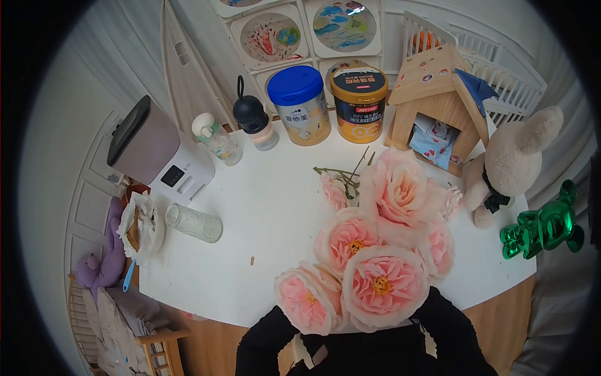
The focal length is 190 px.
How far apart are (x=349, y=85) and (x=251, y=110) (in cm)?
23.9

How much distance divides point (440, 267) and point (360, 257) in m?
0.10

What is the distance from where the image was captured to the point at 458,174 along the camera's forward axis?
1.278 ft

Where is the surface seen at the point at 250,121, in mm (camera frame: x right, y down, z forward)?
(-155, -198, 434)

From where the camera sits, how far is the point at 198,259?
45.8 cm

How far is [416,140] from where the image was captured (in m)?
0.39

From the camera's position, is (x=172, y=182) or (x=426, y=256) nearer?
(x=426, y=256)

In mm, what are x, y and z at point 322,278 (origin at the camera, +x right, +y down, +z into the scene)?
(9, 69, 161)

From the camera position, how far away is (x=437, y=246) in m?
0.17

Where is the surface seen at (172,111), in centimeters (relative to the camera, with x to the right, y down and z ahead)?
(-117.6, -75.3, 116.3)

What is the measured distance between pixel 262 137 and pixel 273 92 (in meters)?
0.15

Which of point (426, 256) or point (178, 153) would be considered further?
point (178, 153)

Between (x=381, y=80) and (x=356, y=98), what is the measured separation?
0.08m

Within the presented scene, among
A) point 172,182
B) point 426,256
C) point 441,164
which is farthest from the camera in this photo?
point 172,182

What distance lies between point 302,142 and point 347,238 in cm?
36.2

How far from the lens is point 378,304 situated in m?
0.15

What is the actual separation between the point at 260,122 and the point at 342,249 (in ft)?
1.29

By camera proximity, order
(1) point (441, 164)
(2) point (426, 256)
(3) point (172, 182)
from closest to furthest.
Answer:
(2) point (426, 256)
(1) point (441, 164)
(3) point (172, 182)

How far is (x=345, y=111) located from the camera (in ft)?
1.35

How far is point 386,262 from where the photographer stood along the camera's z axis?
0.16 meters

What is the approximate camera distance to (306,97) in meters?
0.36

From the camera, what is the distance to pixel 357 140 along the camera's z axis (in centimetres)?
47.5
